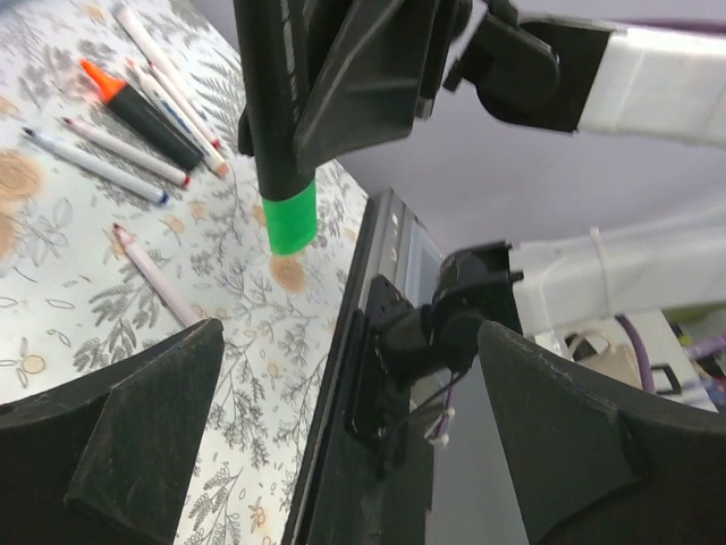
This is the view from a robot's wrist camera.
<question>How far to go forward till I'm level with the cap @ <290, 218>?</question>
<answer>~1.8 in.</answer>
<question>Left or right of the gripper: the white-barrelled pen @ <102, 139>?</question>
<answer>Left.</answer>
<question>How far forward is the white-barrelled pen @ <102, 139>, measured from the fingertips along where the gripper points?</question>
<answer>~6.8 in.</answer>
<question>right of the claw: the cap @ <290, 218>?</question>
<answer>No.</answer>
